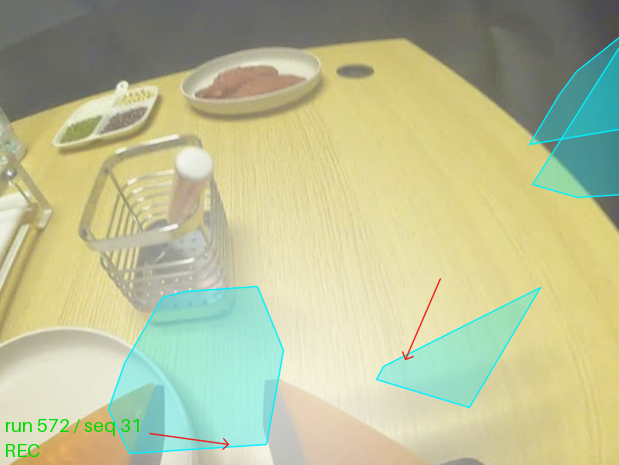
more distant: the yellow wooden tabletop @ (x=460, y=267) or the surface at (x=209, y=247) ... the yellow wooden tabletop @ (x=460, y=267)
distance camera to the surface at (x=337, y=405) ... 0.202 meters
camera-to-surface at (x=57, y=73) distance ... 0.662 meters
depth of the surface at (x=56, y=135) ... 0.488 meters
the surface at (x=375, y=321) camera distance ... 0.242 meters
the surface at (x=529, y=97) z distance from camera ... 0.774 meters
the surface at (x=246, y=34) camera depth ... 0.741 meters
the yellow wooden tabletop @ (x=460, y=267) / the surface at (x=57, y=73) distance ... 0.852 meters
